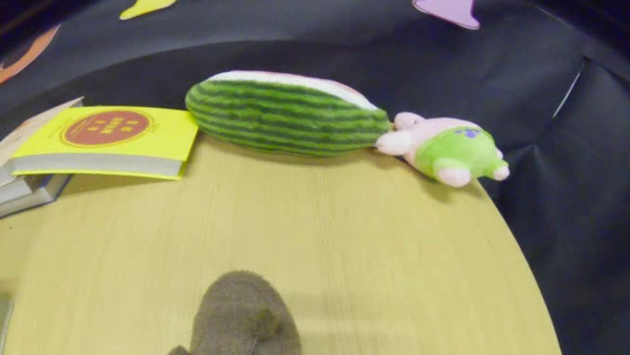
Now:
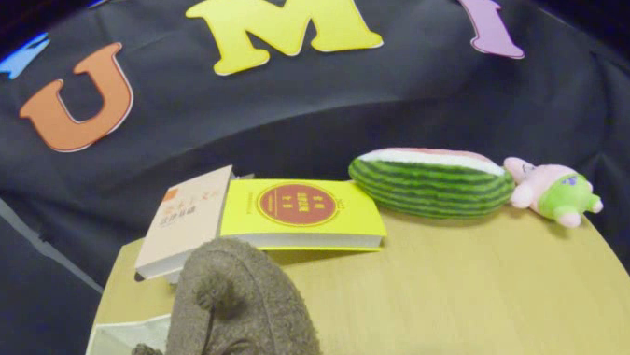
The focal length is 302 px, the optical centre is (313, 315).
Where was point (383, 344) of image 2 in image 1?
[115, 290]
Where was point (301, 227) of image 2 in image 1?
[89, 148]
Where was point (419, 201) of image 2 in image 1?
[241, 124]
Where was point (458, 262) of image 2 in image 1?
[267, 201]
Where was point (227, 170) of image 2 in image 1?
[76, 101]
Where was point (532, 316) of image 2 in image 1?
[352, 283]
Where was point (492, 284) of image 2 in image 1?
[302, 232]
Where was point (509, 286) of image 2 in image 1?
[329, 239]
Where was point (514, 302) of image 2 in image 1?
[328, 259]
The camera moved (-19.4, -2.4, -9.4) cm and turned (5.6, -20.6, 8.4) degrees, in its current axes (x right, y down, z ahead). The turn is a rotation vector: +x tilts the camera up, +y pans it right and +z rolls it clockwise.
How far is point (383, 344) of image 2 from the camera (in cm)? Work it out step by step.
Match in image 1: (115, 290)
Lens distortion: too large to triangulate
Depth by eye ≈ 40.7 cm
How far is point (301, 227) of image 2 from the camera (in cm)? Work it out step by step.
Match in image 1: (89, 148)
Lens distortion: too large to triangulate
Depth by eye ≈ 44.8 cm
